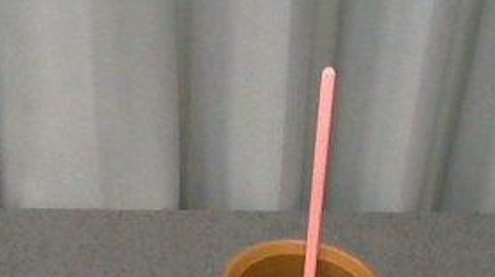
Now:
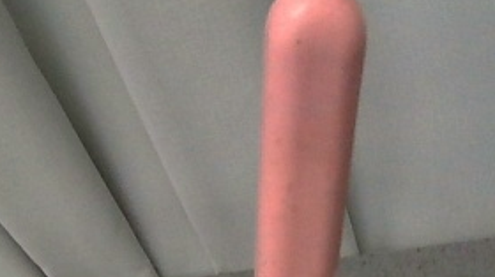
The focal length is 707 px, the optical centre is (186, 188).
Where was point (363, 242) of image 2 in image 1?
[1, 199]
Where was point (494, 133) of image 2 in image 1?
[84, 133]
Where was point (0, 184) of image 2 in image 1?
out of view
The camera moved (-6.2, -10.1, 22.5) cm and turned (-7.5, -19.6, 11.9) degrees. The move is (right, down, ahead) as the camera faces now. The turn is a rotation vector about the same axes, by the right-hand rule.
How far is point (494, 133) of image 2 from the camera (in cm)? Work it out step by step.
In image 1: (84, 133)
Lens distortion: small
With the camera's turn undone = (84, 133) rotated by (7.5, 19.6, -11.9) degrees = (308, 35)
Shift in x = 308 - 494 = -186 px
Pixels from centre = 308 - 186 = 122 px
Depth = (focal length · move right - pixels from centre · move ahead) / shift = (707 · (-6.2) - 122 · 22.5) / (-186) = (-4383.4 - 2745) / (-186) = -7128.4 / (-186) = 38.3 cm
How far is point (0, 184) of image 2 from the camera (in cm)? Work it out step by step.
In image 1: out of view, so can't triangulate
Estimated depth ≈ 45.1 cm
